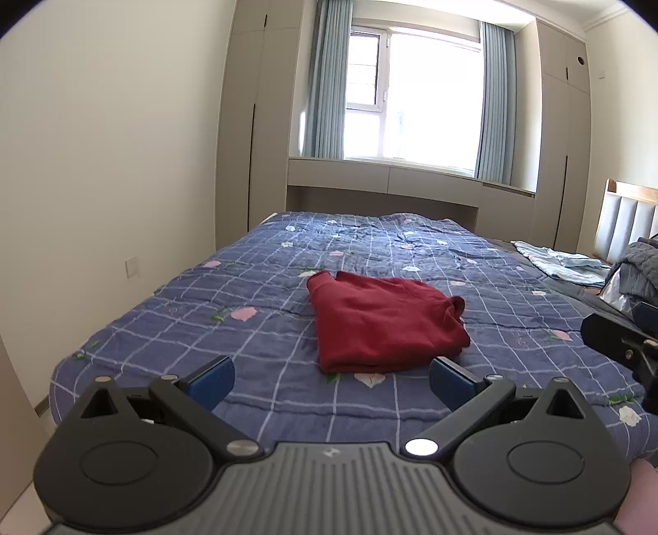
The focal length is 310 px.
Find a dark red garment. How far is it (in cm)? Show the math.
Position in the image: (383, 325)
Edge pixels: (315, 322), (462, 322)
Size in the image = 462 − 315 = 147 px
Actual size ≈ 20.4 cm
Depth = focal length × actual size / size in the image = 310 × 20.4 / 147 = 43.0 cm
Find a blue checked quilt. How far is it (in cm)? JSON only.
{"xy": [255, 329], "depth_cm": 44.1}
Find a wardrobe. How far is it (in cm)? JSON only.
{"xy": [255, 124], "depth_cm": 187.9}
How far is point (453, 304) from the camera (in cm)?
44.7
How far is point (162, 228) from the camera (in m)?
1.482
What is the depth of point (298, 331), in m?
0.450
